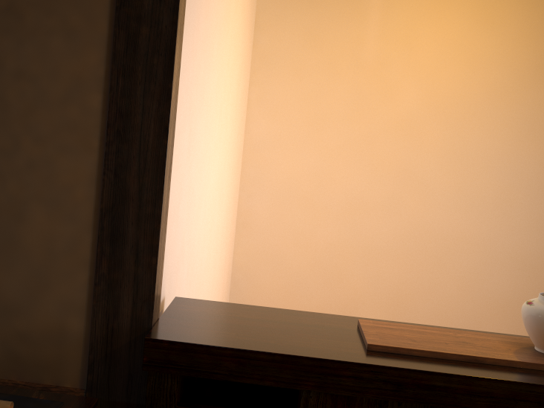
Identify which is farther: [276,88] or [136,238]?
[276,88]

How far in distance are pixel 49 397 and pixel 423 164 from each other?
410cm

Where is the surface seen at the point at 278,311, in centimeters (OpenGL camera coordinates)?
(2, -36, -226)

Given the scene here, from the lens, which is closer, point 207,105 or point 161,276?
point 161,276

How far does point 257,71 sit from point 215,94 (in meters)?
2.27

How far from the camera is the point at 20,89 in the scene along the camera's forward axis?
6.18 feet

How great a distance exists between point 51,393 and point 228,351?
0.52 metres

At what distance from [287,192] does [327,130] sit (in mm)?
604

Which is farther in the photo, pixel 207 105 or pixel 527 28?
pixel 527 28

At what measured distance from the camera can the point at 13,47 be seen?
6.14 feet

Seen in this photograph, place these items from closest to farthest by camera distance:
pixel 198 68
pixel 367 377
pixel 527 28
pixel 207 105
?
pixel 367 377
pixel 198 68
pixel 207 105
pixel 527 28

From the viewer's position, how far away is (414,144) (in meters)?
5.36

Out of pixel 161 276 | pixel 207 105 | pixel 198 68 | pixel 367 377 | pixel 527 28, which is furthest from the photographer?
pixel 527 28

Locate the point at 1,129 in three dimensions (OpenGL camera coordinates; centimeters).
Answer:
(-80, 22, -189)

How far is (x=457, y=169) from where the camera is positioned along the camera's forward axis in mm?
5374

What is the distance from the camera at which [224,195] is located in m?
4.14

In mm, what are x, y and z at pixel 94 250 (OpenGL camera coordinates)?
(-525, -138, -1921)

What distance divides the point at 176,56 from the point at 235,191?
3.17 m

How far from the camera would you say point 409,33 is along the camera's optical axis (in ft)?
17.3

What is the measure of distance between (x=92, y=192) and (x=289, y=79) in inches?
143

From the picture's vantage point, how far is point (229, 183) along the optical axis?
14.5 ft

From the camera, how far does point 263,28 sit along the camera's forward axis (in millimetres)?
5308

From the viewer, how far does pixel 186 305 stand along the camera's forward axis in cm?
221
